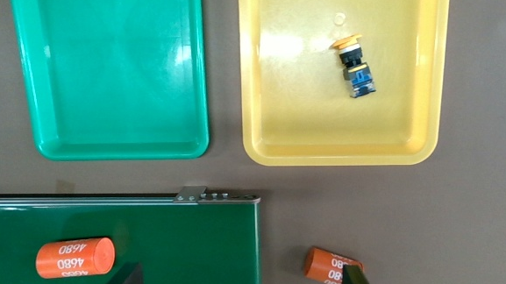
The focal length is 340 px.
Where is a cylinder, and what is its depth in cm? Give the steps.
Location: (87, 257)
Opposite edges: (73, 240), (76, 276)
Span in pixels = √((76 − 73)² + (276 − 240)²) = 36 px
Physical span ≈ 4.6 cm
Distance from the camera = focal length × physical span / span in pixels = 340 × 4.6 / 36 = 43.4 cm
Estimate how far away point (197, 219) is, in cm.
45.0
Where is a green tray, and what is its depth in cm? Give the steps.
Location: (106, 8)
Opposite edges: (20, 52), (202, 42)
Span in pixels = √((202 − 20)² + (52 − 42)²) = 182 px
Physical span ≈ 25.0 cm
Distance from the camera = focal length × physical span / span in pixels = 340 × 25.0 / 182 = 46.7 cm
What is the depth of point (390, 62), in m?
0.464
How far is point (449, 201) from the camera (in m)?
0.501
